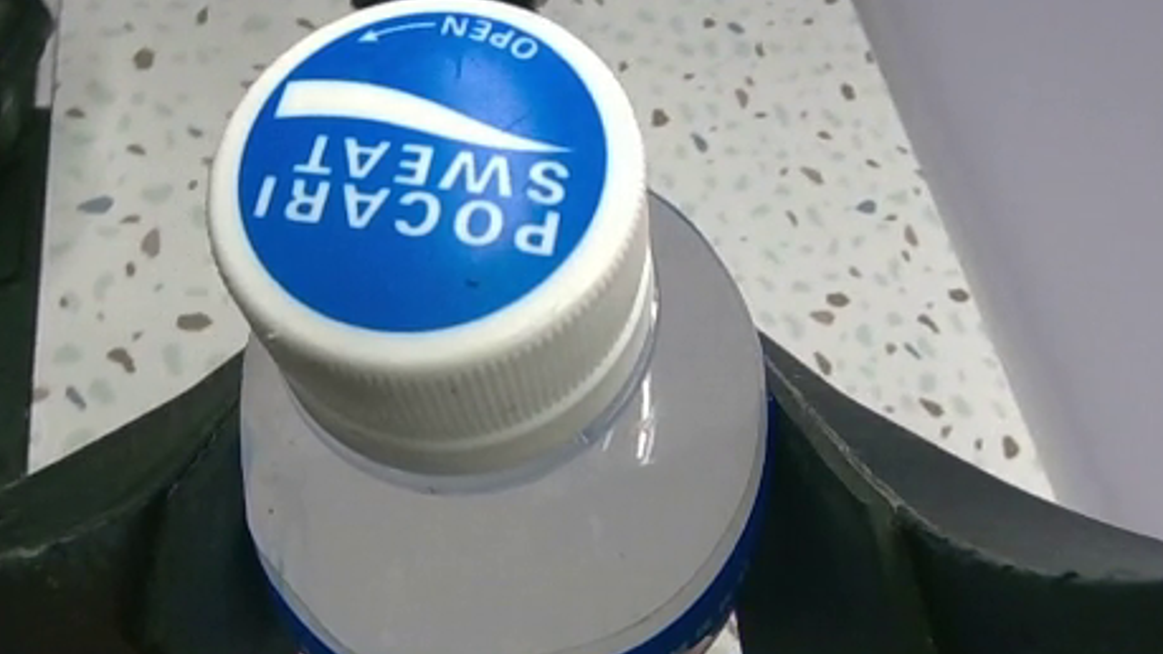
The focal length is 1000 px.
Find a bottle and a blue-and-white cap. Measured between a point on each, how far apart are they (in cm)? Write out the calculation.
Bottle: pixel (502, 378), depth: about 6.3 cm
Blue-and-white cap: pixel (429, 188), depth: about 6.4 cm
Difference in the image plane: about 1.3 cm
Depth difference = 6.4 - 6.3 = 0.1 cm
Straight-line distance = sqrt(difference in the image plane^2 + depth difference^2) = sqrt(1.3^2 + 0.1^2) = 1.3 cm
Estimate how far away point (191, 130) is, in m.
0.69
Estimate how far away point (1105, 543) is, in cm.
6.5
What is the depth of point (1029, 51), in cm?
81.7
